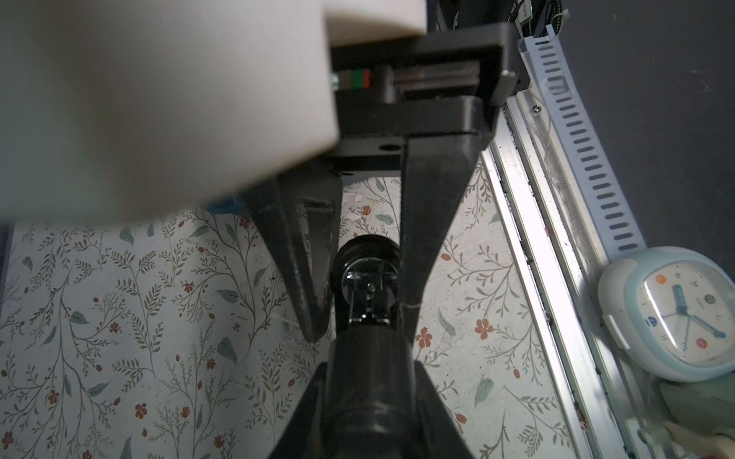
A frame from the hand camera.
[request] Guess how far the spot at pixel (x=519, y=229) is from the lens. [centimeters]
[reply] 29.7 cm
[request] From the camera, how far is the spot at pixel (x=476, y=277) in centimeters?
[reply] 28.8 cm
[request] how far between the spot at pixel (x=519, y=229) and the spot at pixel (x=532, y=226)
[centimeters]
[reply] 1.3 cm
